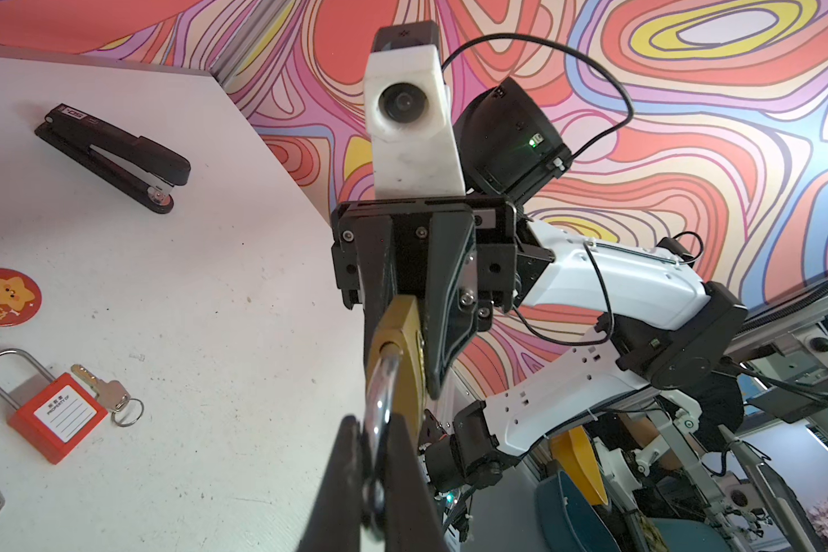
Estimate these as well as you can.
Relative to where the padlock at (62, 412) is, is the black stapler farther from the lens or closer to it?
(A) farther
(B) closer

(A) farther

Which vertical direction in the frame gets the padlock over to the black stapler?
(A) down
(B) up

(B) up

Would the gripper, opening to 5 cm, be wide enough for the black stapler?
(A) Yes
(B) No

(B) No

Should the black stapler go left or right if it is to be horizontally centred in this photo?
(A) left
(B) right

(B) right

